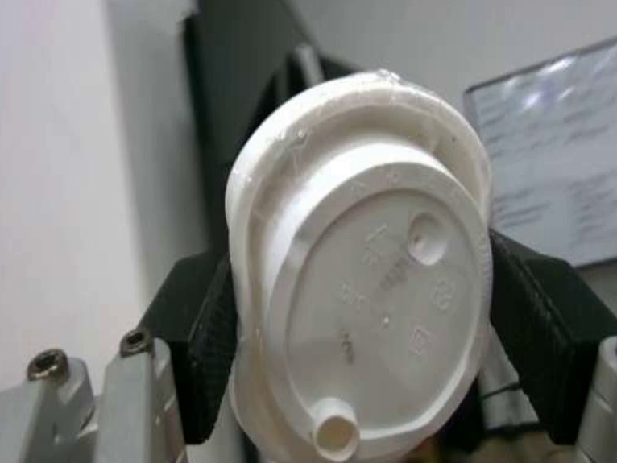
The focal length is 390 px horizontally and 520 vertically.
In this image, the depth of the spot at pixel (436, 140) is roughly 11.5 centimetres.
As far as I can tell, the spot at pixel (158, 18) is 89.4 centimetres from the camera.
Between the spot at pixel (137, 207) and the spot at pixel (578, 244), the lens is nearest to the spot at pixel (137, 207).
The camera is separated from the spot at pixel (510, 110) by 222.6 centimetres.
The range from the camera to the spot at pixel (26, 6) is 80.3 centimetres.
The spot at pixel (385, 31) sits 252.8 centimetres from the camera.
The actual distance between the spot at pixel (26, 6) and the spot at pixel (436, 140) is close to 96.0 centimetres.
The spot at pixel (158, 18) and the spot at pixel (510, 110) are 203.3 centimetres apart.
